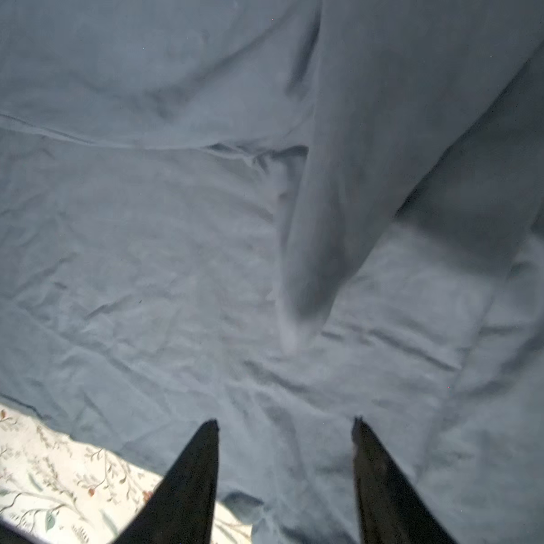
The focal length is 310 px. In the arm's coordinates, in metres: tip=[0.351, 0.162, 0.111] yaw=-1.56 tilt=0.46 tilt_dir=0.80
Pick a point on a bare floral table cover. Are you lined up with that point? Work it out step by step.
Bare floral table cover: at (55, 484)
Going straight down, the gripper lands at: (335, 331)
Gap right in the image ≈ -0.298 m
Gap up in the image ≈ -0.199 m
Image right, in the arm's axes = (cos(yaw), sin(yaw)) = (cos(-1.56), sin(-1.56)) = (0.011, -1.000)
Image up, in the arm's axes = (-sin(yaw), cos(yaw)) = (1.000, 0.011)
Move = gap right * image right + gap up * image up = -0.298 * (0.011, -1.000) + (-0.199) * (1.000, 0.011) = (-0.202, 0.296) m
Target = tip + move = (0.351, 0.162) + (-0.202, 0.296) = (0.149, 0.458) m
Distance to move = sqrt((-0.202)^2 + 0.296^2) = 0.358 m
Lined up (within 0.02 m)? 0.358 >= 0.02, so no
